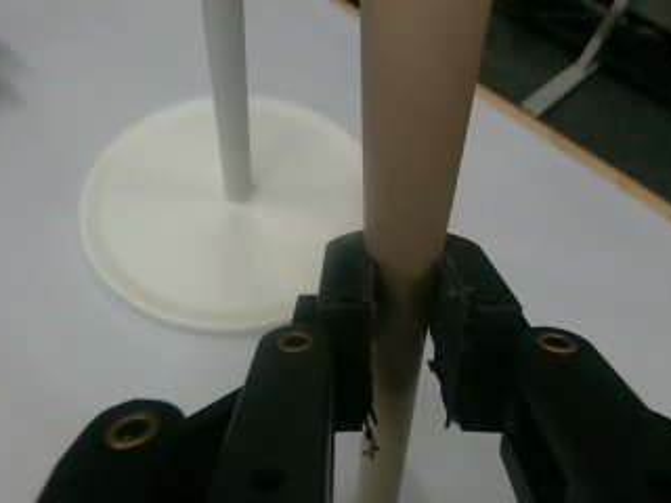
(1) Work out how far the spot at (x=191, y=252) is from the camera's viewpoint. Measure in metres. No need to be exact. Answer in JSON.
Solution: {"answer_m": 0.30}
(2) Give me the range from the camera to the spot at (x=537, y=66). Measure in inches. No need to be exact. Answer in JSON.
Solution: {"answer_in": 60}
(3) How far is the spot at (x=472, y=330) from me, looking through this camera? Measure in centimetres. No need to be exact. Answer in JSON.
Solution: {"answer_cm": 7}
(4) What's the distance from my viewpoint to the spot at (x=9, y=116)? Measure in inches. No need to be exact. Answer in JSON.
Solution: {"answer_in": 14}
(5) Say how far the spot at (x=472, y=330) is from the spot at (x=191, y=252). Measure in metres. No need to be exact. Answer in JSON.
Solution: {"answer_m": 0.25}
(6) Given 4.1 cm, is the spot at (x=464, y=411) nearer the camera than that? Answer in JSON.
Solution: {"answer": false}
